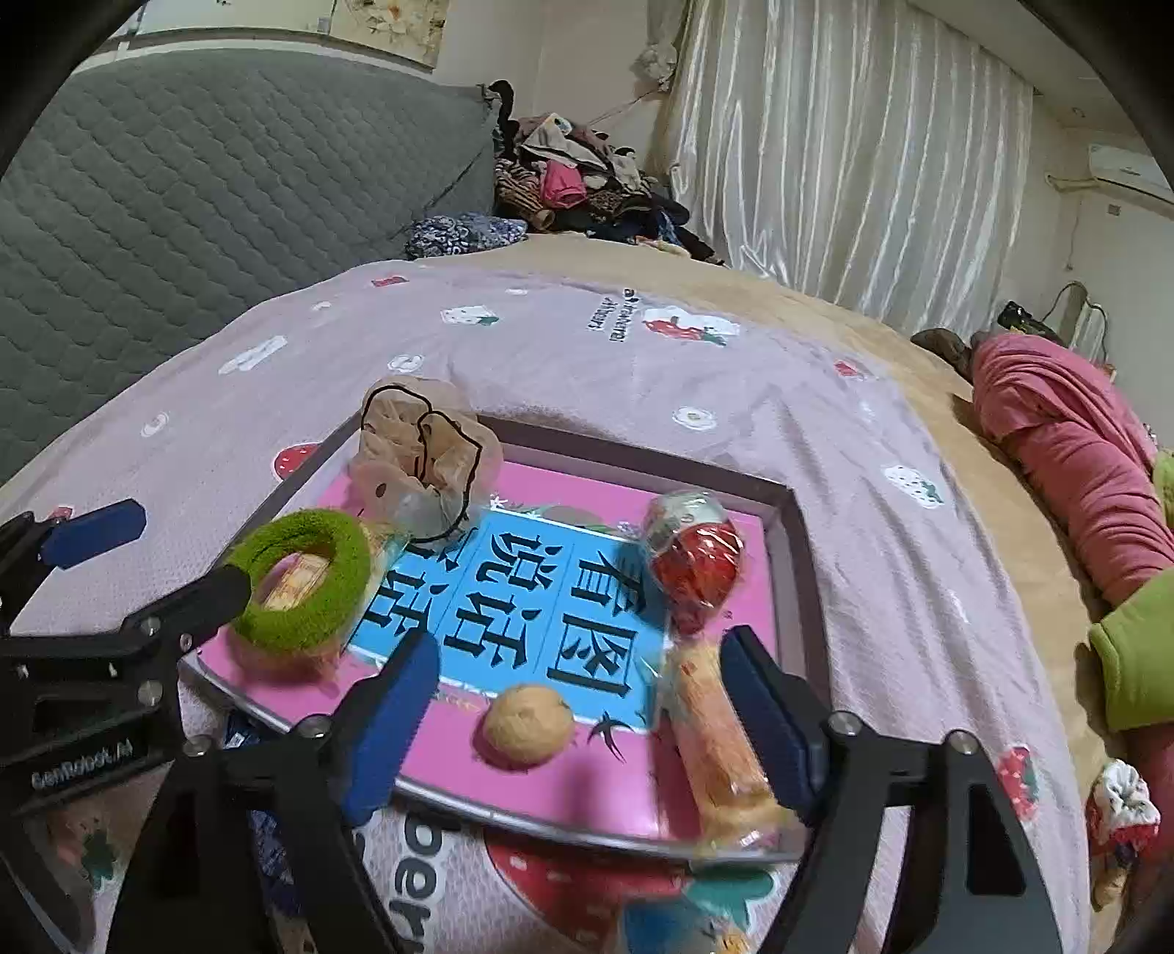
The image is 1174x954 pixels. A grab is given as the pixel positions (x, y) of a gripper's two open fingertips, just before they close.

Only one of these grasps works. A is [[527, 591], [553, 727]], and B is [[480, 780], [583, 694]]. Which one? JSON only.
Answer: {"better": "B", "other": "finger_hits_object"}

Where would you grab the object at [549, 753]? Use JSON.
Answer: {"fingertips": [[462, 725], [599, 735]]}

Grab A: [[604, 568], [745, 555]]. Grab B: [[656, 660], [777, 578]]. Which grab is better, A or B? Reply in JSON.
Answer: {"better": "A", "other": "slips"}

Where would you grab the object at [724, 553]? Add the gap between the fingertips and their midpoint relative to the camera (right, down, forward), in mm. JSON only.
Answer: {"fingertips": [[613, 574], [746, 568]], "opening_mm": 74, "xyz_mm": [51, 29, 224]}

